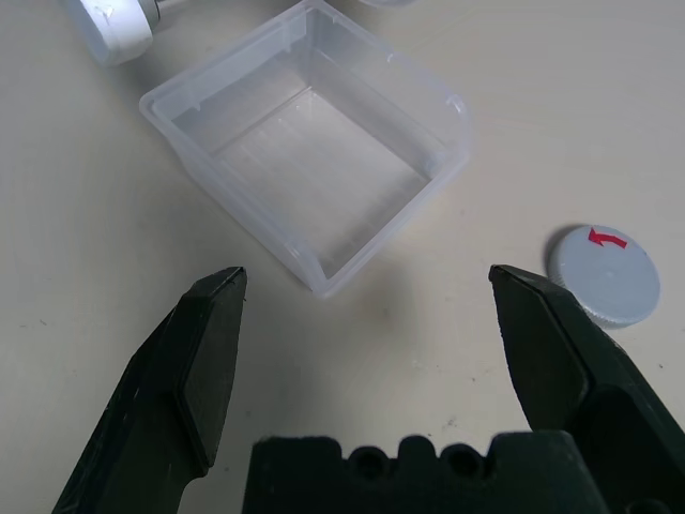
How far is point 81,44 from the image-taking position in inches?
9.52

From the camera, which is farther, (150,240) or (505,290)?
(150,240)

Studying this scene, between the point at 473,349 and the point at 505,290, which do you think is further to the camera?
the point at 473,349

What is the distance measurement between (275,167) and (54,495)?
0.525 ft

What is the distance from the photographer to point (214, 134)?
0.216 metres

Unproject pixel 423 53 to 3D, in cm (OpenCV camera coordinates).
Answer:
(5.3, -12.4, 25.7)

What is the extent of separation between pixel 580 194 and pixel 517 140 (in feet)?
0.143

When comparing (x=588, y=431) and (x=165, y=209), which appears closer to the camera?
(x=588, y=431)

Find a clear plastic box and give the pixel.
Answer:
(311, 149)

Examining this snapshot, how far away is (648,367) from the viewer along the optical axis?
0.599 ft

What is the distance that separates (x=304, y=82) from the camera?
23.8cm

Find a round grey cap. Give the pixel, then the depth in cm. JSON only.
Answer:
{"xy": [609, 274], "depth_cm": 19.7}

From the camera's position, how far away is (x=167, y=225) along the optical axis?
0.196m

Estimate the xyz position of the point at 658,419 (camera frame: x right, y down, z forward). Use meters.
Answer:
(0.052, 0.026, 0.068)

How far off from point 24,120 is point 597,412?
0.269m

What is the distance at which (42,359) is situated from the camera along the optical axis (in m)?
0.166

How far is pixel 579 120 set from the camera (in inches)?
9.52

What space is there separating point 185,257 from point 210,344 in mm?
101

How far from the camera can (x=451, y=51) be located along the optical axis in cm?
25.9
